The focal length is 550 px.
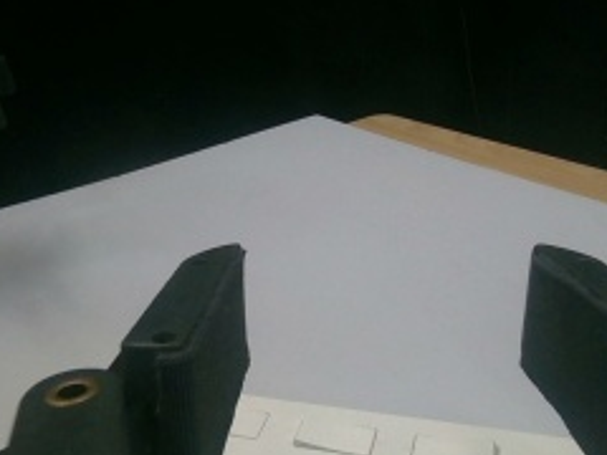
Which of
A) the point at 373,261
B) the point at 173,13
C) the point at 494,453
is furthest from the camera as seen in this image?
the point at 173,13

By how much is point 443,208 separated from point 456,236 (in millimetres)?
45

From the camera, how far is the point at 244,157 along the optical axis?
58.0cm

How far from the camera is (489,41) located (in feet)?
5.023

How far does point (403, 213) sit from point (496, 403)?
20.0 centimetres

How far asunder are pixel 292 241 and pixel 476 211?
14.0 centimetres

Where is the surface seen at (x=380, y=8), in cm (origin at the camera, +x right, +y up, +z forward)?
(18.7, 52.7, 133.9)

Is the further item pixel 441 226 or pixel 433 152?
pixel 433 152

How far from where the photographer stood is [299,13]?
3.764 ft

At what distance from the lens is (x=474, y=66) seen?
1.580 meters

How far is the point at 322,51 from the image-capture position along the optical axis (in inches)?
47.93

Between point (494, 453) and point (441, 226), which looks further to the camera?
point (441, 226)

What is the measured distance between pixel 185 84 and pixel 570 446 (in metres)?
0.902

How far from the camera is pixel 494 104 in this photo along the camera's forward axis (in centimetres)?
160.6

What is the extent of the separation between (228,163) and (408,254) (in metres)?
0.270

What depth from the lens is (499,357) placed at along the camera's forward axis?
26.5cm

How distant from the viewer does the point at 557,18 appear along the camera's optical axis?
57.57 inches

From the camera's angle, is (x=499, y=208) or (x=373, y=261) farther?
(x=499, y=208)

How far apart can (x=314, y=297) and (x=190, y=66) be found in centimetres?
74.7

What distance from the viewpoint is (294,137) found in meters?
0.627

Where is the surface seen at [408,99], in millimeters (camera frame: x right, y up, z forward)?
(282, 341, 1477)

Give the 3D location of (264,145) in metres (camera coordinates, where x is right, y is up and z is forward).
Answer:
(-0.042, 0.090, 0.613)

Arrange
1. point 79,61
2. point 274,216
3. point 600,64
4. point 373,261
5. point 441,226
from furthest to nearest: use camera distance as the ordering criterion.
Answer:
point 600,64 > point 79,61 > point 274,216 > point 441,226 > point 373,261
